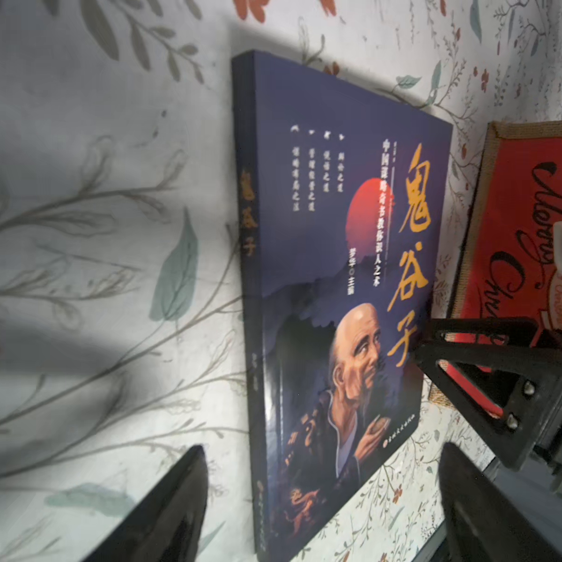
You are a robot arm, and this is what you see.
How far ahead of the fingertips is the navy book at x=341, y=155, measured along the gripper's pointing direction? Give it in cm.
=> Projected onto the approach axis, the distance from the fingertips to the navy book at x=341, y=155 comes to 8.5 cm.
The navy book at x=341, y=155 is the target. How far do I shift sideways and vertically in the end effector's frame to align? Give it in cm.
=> To center the navy book at x=341, y=155 on the tool axis, the gripper moves 0.9 cm right and 7.1 cm up.
